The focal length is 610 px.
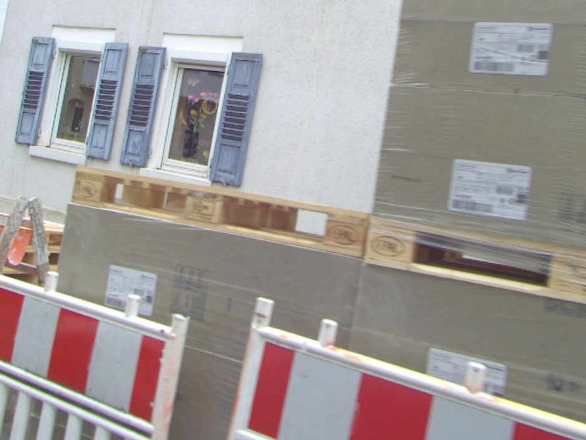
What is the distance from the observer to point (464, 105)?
1.84 meters

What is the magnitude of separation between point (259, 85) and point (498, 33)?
547 cm

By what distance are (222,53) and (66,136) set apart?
3.08 m

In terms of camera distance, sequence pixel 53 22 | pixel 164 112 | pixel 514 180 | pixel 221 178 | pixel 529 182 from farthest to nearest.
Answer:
pixel 53 22
pixel 164 112
pixel 221 178
pixel 514 180
pixel 529 182

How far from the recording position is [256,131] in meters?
7.13

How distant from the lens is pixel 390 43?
21.2ft

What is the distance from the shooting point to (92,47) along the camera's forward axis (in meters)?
8.29

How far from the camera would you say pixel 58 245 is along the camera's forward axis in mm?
5220

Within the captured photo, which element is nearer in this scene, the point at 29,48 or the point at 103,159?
the point at 103,159

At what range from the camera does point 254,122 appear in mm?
7155

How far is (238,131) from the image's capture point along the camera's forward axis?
7182 millimetres

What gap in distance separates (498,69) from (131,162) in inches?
260

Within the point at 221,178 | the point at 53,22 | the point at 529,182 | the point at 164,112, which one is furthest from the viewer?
the point at 53,22

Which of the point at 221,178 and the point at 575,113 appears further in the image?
the point at 221,178

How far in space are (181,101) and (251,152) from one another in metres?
1.47

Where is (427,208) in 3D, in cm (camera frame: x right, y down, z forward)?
(41, -4, 189)

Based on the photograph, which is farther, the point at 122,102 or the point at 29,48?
the point at 29,48

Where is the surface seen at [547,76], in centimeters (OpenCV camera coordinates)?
(73, -40, 179)

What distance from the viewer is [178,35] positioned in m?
7.69

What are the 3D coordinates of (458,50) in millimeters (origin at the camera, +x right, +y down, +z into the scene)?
(507, -500, 1878)

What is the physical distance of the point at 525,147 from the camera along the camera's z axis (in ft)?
5.96

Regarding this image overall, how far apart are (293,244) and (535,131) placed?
1.00 meters

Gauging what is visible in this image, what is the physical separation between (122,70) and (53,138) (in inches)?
64.1
